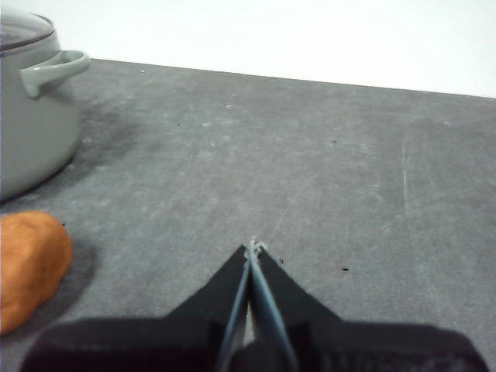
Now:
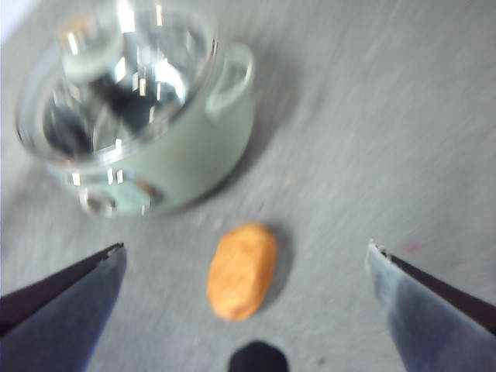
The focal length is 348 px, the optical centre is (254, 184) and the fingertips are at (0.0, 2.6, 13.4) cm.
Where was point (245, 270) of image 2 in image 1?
[18, 243]
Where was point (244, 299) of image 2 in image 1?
[6, 280]
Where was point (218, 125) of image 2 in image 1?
[36, 101]
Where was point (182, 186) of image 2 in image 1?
out of view
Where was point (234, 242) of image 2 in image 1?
[12, 217]
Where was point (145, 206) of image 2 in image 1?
out of view
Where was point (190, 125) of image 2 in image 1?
out of view
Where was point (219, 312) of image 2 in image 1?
out of view
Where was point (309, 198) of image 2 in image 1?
[127, 218]
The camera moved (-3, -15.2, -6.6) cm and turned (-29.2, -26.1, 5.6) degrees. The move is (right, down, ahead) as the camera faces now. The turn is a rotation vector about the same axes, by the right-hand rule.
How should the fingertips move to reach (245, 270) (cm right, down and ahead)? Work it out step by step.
In image 1: (18, 243)
Lens distortion: small
With the camera's turn undone = (18, 243) rotated by (29.2, 26.1, -5.6) degrees = (201, 76)
Shift in y = 76 - 270 = -194 px
Pixels from centre = 76 - 184 = -108 px
Depth = (focal length * move down - pixels from centre * move ahead) / shift = (348 * (-15.2) - (-108) * (-6.6)) / (-194) = (-5289.6 - 712.8) / (-194) = -6002.4 / (-194) = 30.9 cm
Right of the camera = (x - centre x) * depth / focal length = (245 - 254) * 30.9 / 348 = -0.8 cm
Down from the camera = (y - centre y) * depth / focal length = (270 - 184) * 30.9 / 348 = 7.6 cm
From the fingertips = (right, down, depth) - fingertips = (-0.8, 7.6, 30.9) - (0.0, 2.6, 13.4) = (-0.8, 5.0, 17.5) cm
If I closed now, would that point be between the fingertips? no
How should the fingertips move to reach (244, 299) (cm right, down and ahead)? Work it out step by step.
In image 1: (6, 280)
Lens distortion: small
With the camera's turn undone = (6, 280) rotated by (29.2, 26.1, -5.6) degrees = (201, 108)
Shift in y = 108 - 299 = -191 px
Pixels from centre = 108 - 184 = -76 px
Depth = (focal length * move down - pixels from centre * move ahead) / shift = (348 * (-15.2) - (-76) * (-6.6)) / (-191) = (-5289.6 - 501.6) / (-191) = -5791.2 / (-191) = 30.3 cm
Right of the camera = (x - centre x) * depth / focal length = (244 - 254) * 30.3 / 348 = -0.9 cm
Down from the camera = (y - centre y) * depth / focal length = (299 - 184) * 30.3 / 348 = 10.0 cm
From the fingertips = (right, down, depth) - fingertips = (-0.9, 10.0, 30.3) - (0.0, 2.6, 13.4) = (-0.9, 7.4, 16.9) cm
If I closed now, would that point be between the fingertips? no
